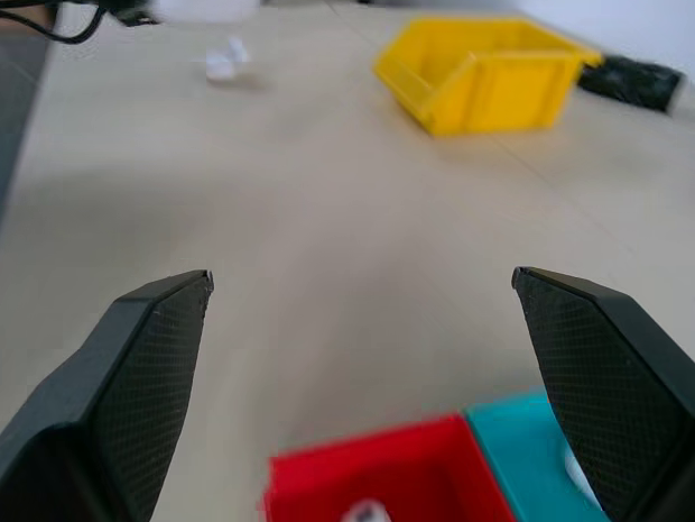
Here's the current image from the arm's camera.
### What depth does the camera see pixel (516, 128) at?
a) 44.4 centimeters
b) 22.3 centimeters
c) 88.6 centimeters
a

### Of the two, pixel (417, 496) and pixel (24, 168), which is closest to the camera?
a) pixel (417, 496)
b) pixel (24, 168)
a

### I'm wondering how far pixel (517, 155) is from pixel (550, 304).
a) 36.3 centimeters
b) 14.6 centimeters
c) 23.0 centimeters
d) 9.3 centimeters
a

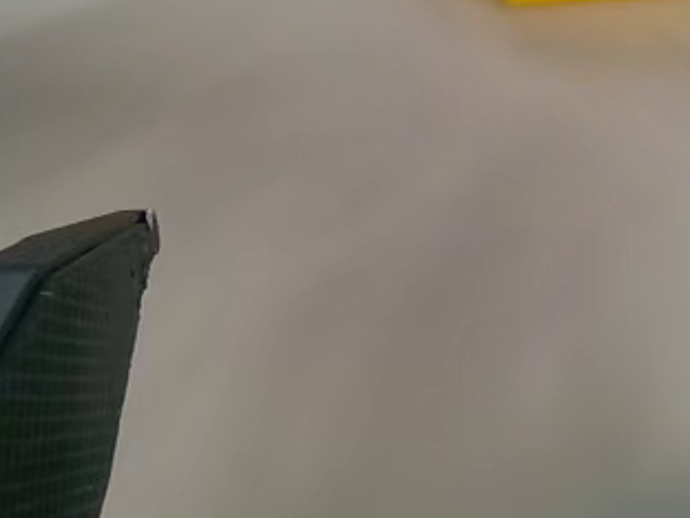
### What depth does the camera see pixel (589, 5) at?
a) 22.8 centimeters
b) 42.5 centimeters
b

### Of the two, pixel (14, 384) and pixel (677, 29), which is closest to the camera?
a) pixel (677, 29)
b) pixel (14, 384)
b

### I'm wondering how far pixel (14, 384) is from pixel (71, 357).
1.0 centimeters

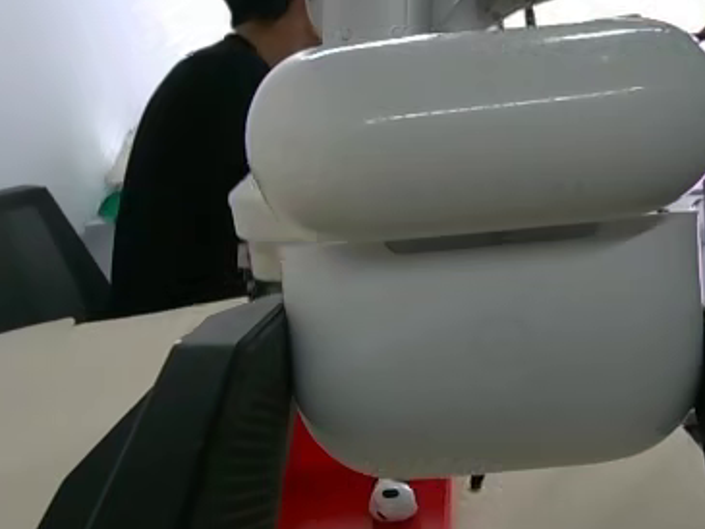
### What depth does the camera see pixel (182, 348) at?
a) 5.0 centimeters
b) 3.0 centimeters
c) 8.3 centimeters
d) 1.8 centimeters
c

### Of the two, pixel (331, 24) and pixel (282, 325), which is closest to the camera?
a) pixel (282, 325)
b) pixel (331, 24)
a

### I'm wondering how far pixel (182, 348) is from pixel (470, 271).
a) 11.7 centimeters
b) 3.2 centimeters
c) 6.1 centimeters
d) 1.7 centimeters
b

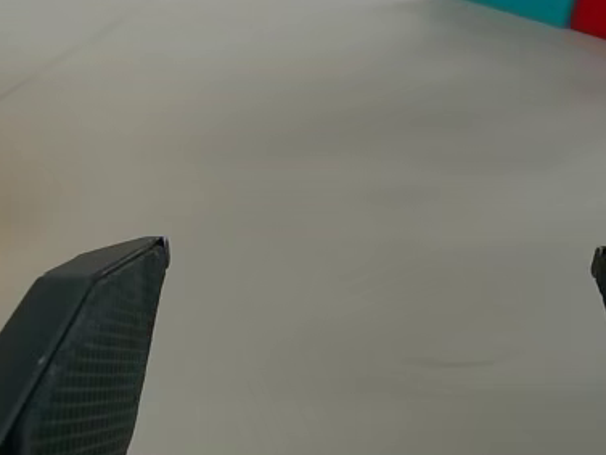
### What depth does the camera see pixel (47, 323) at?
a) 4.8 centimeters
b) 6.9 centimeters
b

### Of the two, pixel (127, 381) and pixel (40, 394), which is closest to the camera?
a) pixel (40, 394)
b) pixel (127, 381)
a

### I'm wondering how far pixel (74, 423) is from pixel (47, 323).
1.1 centimeters

